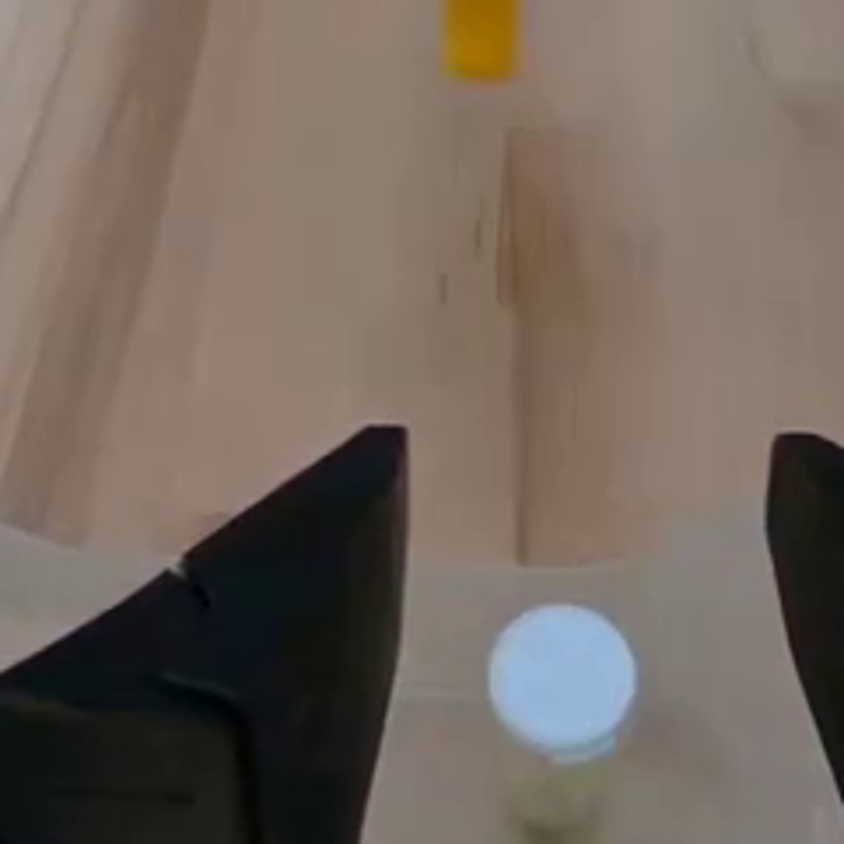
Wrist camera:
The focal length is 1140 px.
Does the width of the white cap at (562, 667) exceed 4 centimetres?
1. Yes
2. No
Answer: 2.
